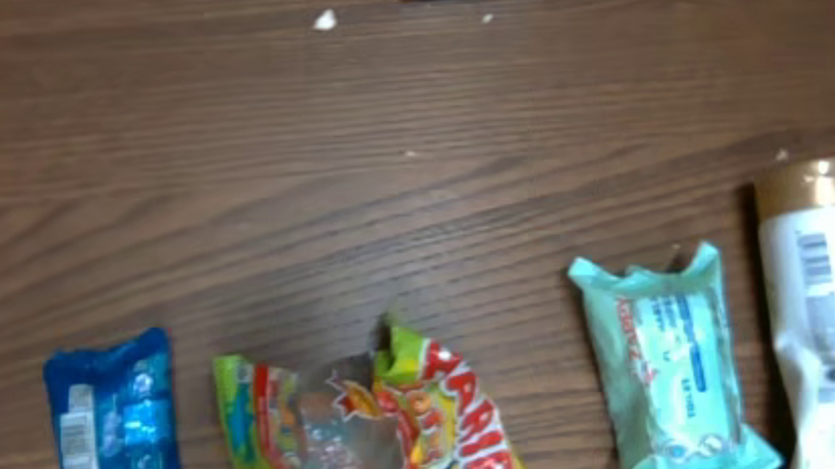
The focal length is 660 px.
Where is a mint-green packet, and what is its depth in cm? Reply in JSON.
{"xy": [656, 312], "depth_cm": 31.8}
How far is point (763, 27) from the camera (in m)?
0.39
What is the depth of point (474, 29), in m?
0.36
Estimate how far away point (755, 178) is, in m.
0.38
